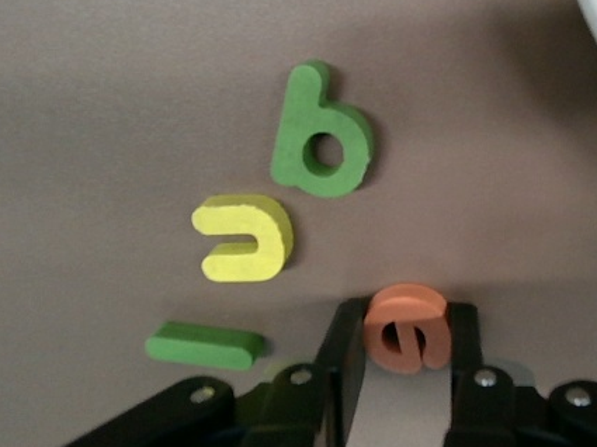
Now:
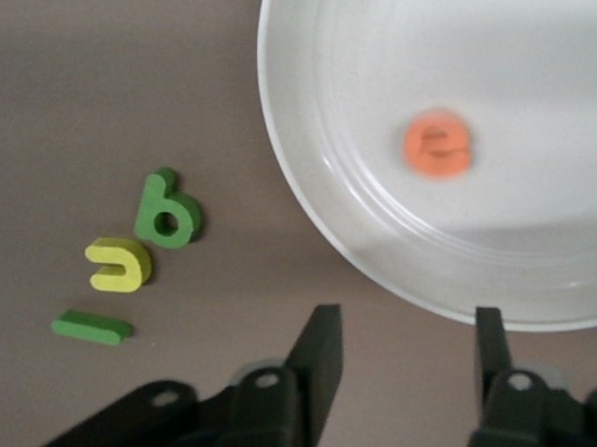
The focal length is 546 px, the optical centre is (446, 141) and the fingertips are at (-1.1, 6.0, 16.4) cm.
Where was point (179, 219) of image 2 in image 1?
[344, 144]
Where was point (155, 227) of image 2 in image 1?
[305, 161]
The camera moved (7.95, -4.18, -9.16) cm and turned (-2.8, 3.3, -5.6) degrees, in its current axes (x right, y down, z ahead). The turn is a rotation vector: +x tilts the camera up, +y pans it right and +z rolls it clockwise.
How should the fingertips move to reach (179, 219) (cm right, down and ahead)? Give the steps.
In image 1: (344, 144)
Lens distortion: small
Without the rotation = (344, 144) rotated by (2.8, -3.3, 5.6) degrees = (312, 106)
Parallax in x = 312 − 179 = 133 px
Pixels from centre = 312 − 446 = -134 px
Depth = (focal length × move right − pixels from centre × move ahead) / parallax = (546 × 7.95 − (-134) × (-9.16)) / 133 = (4340.7 − 1227.44) / 133 = 3113.26 / 133 = 23.4 cm
Right of the camera = (x − centre x) × depth / focal length = (179 − 446) × 23.4 / 546 = -11.4 cm
Down from the camera = (y − centre y) × depth / focal length = (219 − 141) × 23.4 / 546 = 3.3 cm
Offset = (right, down, depth) − fingertips = (-11.4, 3.3, 23.4) − (-1.1, 6.0, 16.4) = (-10.3, -2.7, 7.0) cm
Would closing now pinch that exact spot? no
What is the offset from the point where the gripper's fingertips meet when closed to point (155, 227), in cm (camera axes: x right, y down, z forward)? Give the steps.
In image 1: (305, 161)
Lens distortion: small
Without the rotation = (305, 161) rotated by (2.8, -3.3, 5.6) degrees = (271, 119)
Parallax in x = 271 − 155 = 116 px
Pixels from centre = 271 − 446 = -175 px
Depth = (focal length × move right − pixels from centre × move ahead) / parallax = (546 × 7.95 − (-175) × (-9.16)) / 116 = (4340.7 − 1603) / 116 = 2737.7 / 116 = 23.6 cm
Right of the camera = (x − centre x) × depth / focal length = (155 − 446) × 23.6 / 546 = -12.6 cm
Down from the camera = (y − centre y) × depth / focal length = (227 − 141) × 23.6 / 546 = 3.7 cm
Offset = (right, down, depth) − fingertips = (-12.6, 3.7, 23.6) − (-1.1, 6.0, 16.4) = (-11.5, -2.3, 7.2) cm
Would closing now pinch that exact spot? no
